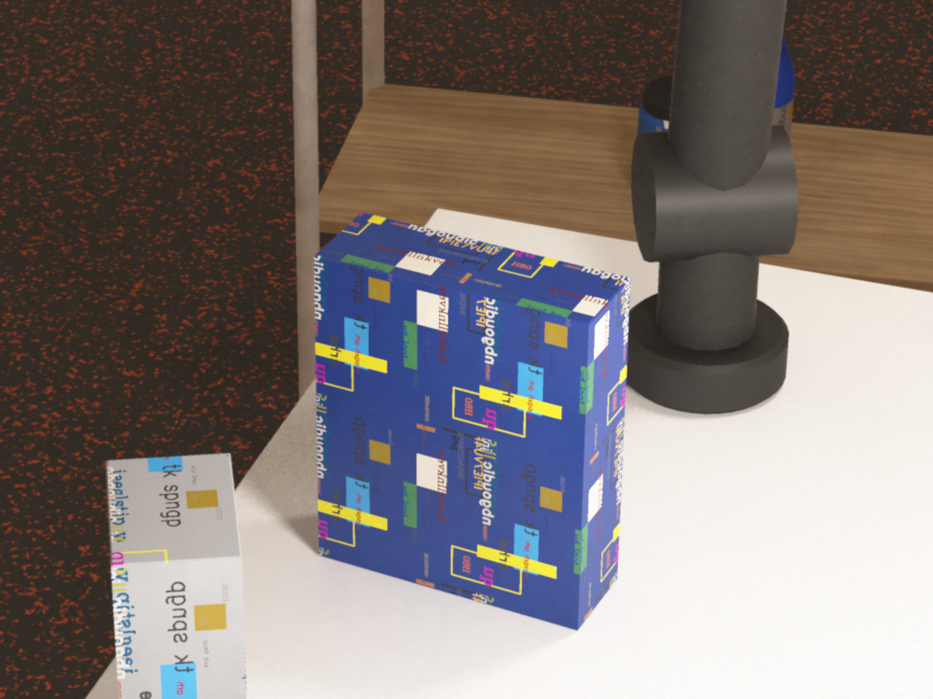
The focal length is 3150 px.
<question>Can you tell how far the box at (470, 417) is from the camera?</question>
<answer>Roughly 1.70 m.</answer>
<question>Checking: how far is point (291, 397) from my camera right now?</question>
<answer>The camera is 3.09 m from point (291, 397).</answer>
<question>I'd like the distance from the camera to point (489, 662).</question>
<answer>Maybe 1.71 m.</answer>
<question>Work out how far point (748, 206) is from the camera's viewpoint.</question>
<answer>About 1.87 m.</answer>
<question>Between point (256, 16) and point (583, 685), which is further from where the shot was taken?</question>
<answer>Point (256, 16) is further.</answer>
<question>depth of point (497, 692)</question>
<answer>It's 1.69 m away.</answer>
